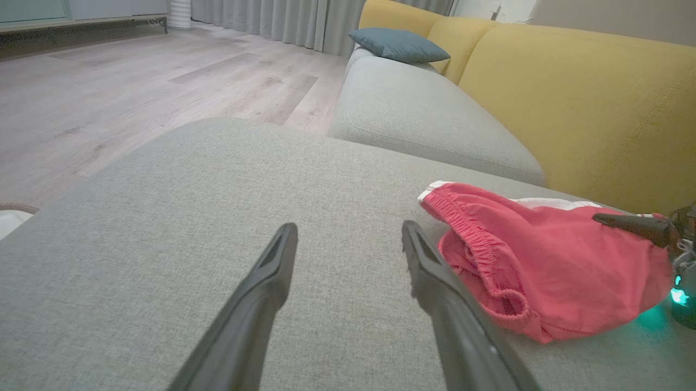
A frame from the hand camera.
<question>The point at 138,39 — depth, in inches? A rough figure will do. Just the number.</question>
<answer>79</answer>
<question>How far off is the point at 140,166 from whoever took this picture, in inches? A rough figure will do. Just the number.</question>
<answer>11</answer>
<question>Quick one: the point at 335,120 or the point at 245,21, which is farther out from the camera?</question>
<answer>point at 245,21</answer>
